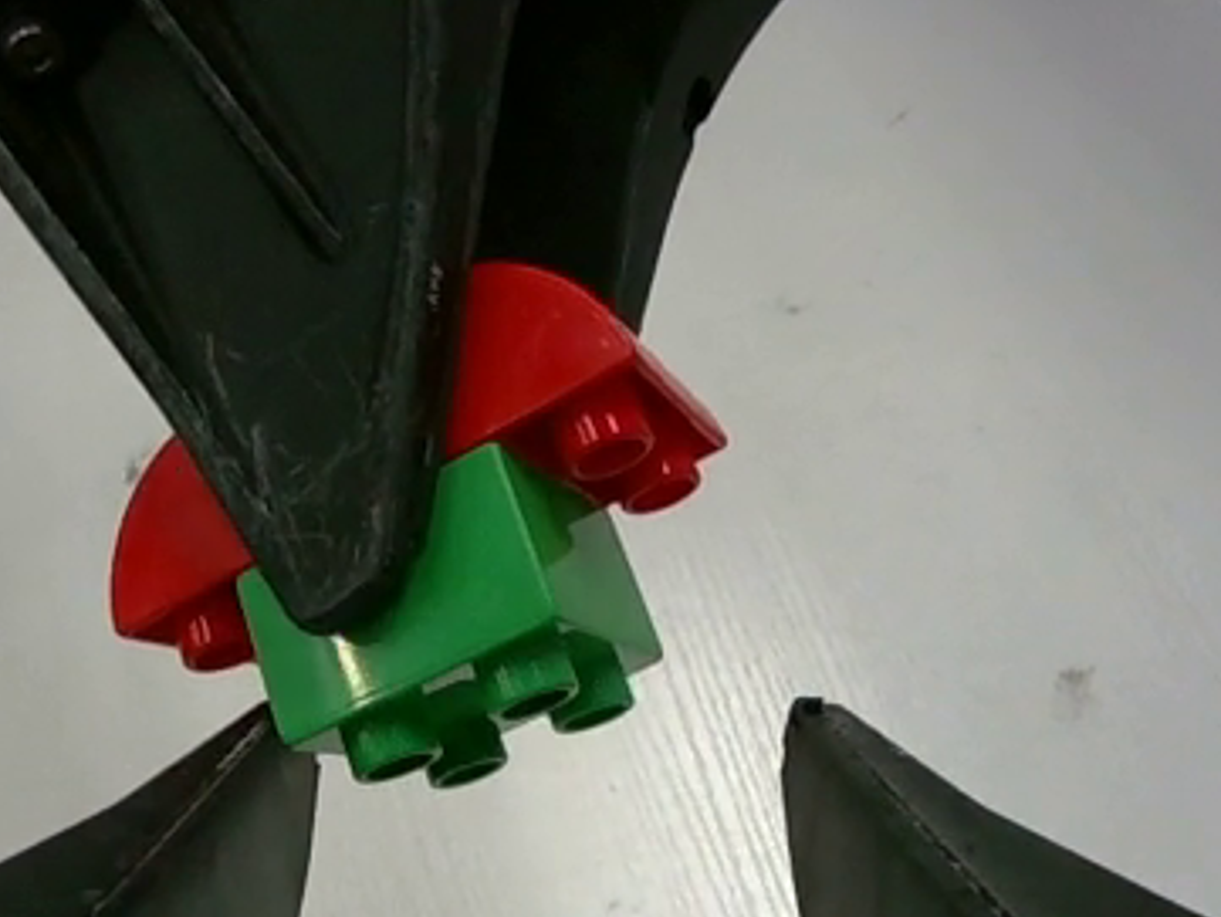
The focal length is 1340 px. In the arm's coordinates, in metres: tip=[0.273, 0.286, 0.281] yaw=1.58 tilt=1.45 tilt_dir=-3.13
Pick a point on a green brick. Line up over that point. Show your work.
Green brick: at (454, 624)
Where the gripper would land: (543, 729)
Error right in the picture ≈ -0.007 m
Error up in the picture ≈ -0.004 m
Picture right, in the arm's axes = (cos(yaw), sin(yaw)) = (cos(1.58), sin(1.58)) = (-0.009, 1.000)
Picture up, in the arm's axes = (-sin(yaw), cos(yaw)) = (-1.000, -0.009)
Move = error right × picture right + error up × picture up = -0.007 × (-0.009, 1.000) + (-0.004) × (-1.000, -0.009) = (0.004, -0.007) m
New position = tip + move = (0.273, 0.286) + (0.004, -0.007) = (0.277, 0.279) m
Distance to move = √(0.004² + (-0.007)²) = 0.008 m
Lined up before the move (within 0.02 m)? 0.008 < 0.02, so yes
